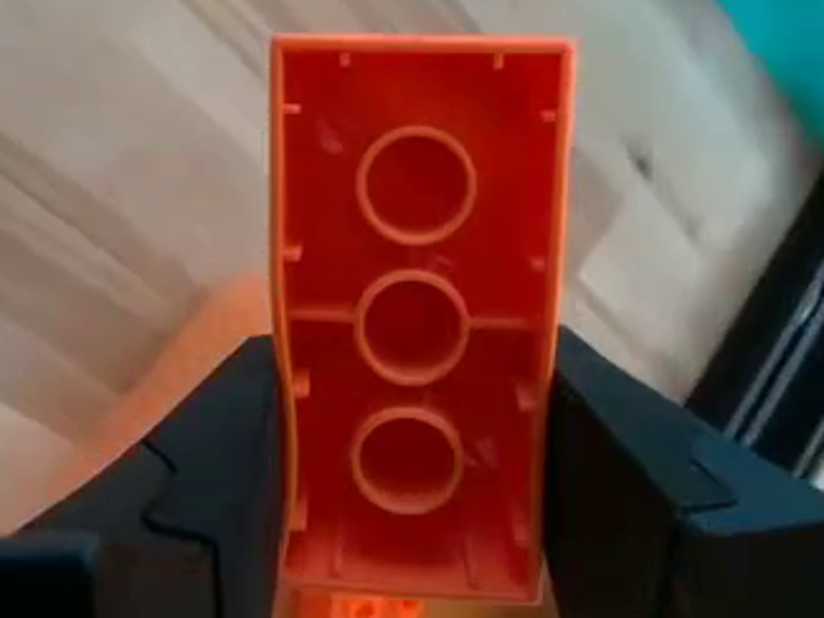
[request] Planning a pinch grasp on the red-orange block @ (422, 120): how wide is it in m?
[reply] 0.030 metres
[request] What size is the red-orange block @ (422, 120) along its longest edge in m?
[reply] 0.060 metres
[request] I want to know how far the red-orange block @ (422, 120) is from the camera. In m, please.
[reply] 0.084 metres
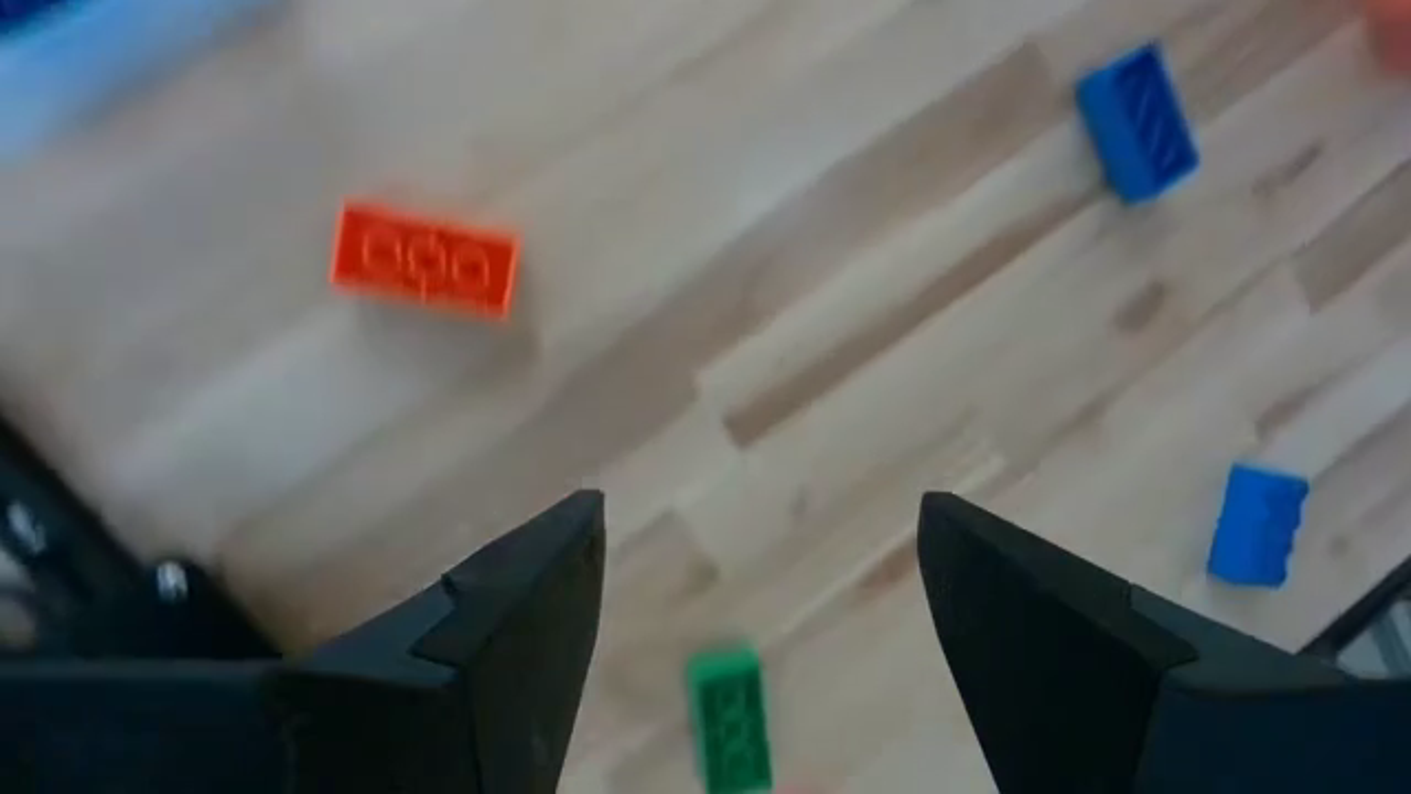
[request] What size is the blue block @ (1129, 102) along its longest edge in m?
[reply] 0.066 metres
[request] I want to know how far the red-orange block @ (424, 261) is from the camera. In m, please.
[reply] 0.267 metres
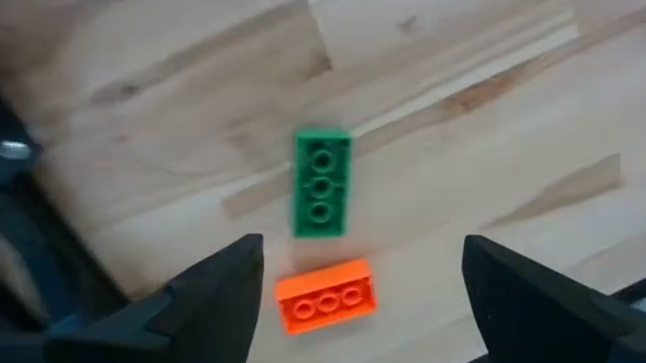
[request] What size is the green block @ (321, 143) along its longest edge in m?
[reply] 0.066 metres
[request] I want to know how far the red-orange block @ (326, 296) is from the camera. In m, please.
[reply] 0.284 metres
